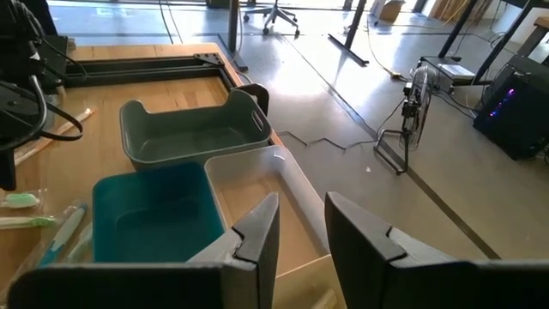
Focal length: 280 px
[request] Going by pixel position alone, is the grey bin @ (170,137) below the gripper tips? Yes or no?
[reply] no
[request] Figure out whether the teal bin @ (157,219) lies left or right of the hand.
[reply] left
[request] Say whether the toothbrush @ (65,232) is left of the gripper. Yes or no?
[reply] yes
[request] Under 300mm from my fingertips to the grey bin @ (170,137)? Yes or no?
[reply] no
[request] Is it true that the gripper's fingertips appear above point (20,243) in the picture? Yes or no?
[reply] yes
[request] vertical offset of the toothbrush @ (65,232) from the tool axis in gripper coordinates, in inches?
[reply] down 5.8in
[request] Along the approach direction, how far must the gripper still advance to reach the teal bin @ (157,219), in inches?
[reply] about 8.7in
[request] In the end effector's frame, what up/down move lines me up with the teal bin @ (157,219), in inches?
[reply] down 6.2in
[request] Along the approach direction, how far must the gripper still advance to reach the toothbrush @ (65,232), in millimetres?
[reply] about 178mm
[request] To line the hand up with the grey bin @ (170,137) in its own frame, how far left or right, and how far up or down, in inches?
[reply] left 7.9in; down 3.4in
